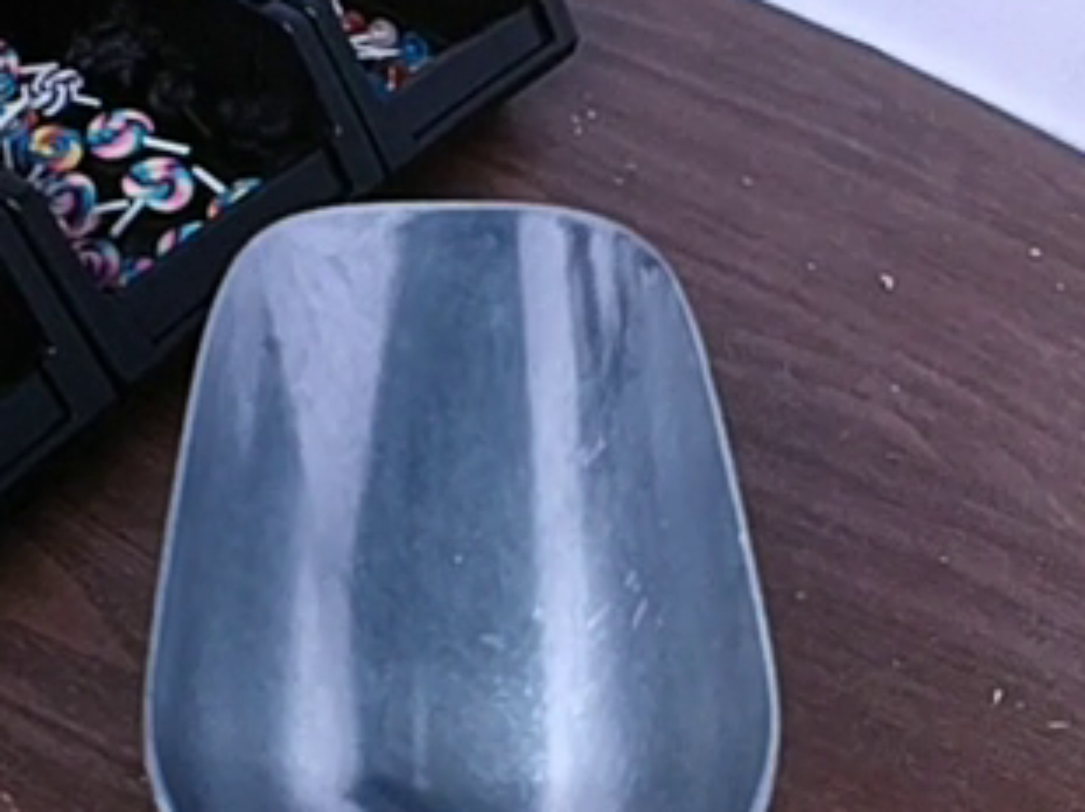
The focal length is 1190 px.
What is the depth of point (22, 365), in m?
0.324
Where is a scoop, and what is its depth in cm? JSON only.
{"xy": [449, 607], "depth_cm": 13.6}
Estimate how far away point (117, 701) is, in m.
0.304
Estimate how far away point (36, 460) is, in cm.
30.7
